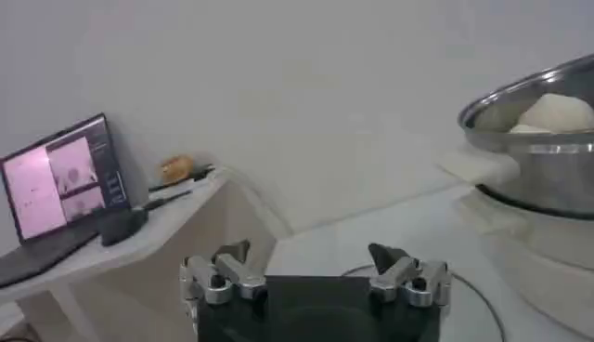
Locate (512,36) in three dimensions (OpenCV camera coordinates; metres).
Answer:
(0.411, -0.264, 0.581)

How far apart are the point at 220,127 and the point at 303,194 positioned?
0.250 meters

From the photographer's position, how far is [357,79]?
2.112 ft

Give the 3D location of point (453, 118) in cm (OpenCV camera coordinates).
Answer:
(32.6, -11.9, 64.0)

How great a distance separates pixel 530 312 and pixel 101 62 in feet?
3.012

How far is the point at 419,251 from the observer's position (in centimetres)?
51.6

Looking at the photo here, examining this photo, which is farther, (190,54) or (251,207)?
(251,207)

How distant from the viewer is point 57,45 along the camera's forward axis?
720 mm

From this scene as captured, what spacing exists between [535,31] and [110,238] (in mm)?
847

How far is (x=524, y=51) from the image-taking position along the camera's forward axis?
58.5cm

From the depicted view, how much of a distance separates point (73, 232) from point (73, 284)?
0.345 meters

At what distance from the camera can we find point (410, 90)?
25.02 inches

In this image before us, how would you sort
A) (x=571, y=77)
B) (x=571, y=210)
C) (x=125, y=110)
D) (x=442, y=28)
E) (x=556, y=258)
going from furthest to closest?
(x=125, y=110) > (x=442, y=28) > (x=571, y=77) > (x=556, y=258) > (x=571, y=210)

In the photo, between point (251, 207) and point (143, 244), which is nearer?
point (143, 244)

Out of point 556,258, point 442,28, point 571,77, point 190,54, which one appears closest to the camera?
point 556,258

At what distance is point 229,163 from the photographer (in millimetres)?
737

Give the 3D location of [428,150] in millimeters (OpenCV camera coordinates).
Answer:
(284, -54, 665)

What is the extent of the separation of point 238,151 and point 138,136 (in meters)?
0.256

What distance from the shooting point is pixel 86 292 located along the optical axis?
902 millimetres

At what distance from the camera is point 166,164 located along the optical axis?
67.8cm

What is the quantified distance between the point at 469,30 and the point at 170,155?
707 millimetres

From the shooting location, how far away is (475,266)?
0.438 m

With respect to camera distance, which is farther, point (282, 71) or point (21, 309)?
point (21, 309)
